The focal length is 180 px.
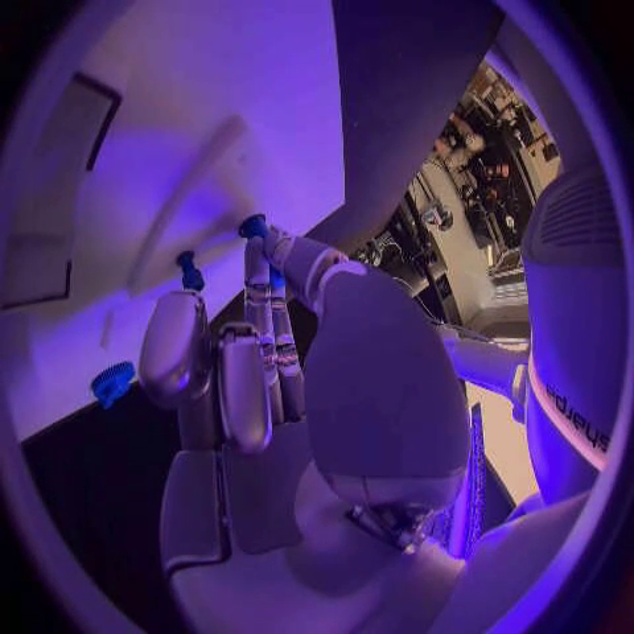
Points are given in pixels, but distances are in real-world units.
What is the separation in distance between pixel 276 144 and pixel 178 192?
53mm

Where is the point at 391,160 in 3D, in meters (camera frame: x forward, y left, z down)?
(0.169, -0.094, -0.149)

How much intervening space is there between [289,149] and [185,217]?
65 millimetres

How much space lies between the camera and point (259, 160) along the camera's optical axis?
0.079m

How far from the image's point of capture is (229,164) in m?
0.068

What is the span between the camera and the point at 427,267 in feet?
1.711

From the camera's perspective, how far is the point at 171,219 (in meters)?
0.066

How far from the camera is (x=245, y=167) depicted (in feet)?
0.249

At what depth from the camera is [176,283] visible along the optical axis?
107 millimetres

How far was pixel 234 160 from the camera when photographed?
0.224 feet

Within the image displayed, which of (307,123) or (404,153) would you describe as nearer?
(307,123)

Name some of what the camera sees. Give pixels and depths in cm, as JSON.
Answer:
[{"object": "blue peg", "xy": [190, 274], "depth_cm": 9.2}]

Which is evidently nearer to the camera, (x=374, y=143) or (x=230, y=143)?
(x=230, y=143)

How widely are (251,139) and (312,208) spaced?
0.104 m

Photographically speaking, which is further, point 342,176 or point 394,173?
point 394,173

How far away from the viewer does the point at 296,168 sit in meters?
0.103

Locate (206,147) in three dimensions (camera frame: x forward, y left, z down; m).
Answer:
(0.054, 0.044, -0.057)
